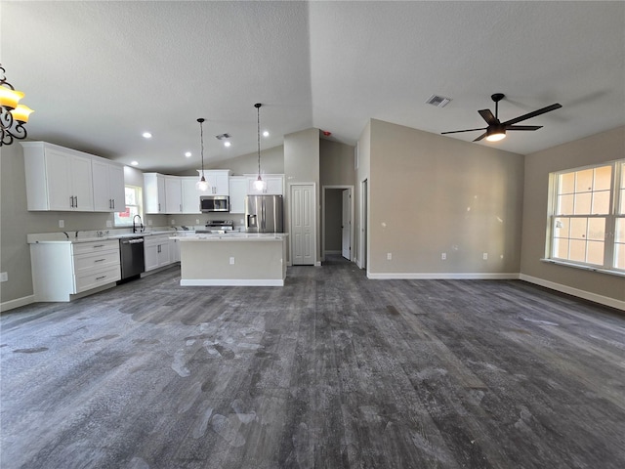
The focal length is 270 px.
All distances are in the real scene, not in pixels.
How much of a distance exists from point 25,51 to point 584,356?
5.85 m

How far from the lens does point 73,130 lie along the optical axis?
13.5 feet

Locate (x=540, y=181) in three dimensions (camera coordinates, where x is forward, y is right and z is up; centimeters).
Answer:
(487, 414, 97)

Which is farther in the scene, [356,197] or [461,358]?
[356,197]

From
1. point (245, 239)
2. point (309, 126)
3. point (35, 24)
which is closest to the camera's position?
point (35, 24)

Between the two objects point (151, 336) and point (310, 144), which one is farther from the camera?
point (310, 144)

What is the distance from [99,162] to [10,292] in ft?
7.83

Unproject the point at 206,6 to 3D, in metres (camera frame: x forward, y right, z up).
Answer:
(2.45, -0.97, 2.08)

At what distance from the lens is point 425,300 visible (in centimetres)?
395

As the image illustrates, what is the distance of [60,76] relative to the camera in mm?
2941

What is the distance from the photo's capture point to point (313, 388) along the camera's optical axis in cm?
193

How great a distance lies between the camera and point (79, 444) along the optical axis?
57.4 inches

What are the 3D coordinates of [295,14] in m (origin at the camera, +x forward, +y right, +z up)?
(2.72, -0.17, 2.24)

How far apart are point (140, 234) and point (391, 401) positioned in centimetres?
571

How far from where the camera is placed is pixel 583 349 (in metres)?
2.49

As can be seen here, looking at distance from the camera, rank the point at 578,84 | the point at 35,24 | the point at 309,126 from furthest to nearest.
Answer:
the point at 309,126 → the point at 578,84 → the point at 35,24

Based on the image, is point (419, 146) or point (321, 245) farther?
point (321, 245)

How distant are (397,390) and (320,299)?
2165 millimetres

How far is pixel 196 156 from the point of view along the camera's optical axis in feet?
22.0

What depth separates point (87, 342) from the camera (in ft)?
8.77

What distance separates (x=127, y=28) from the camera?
2.53 metres

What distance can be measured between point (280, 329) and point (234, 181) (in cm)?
534

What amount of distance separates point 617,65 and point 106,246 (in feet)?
23.1
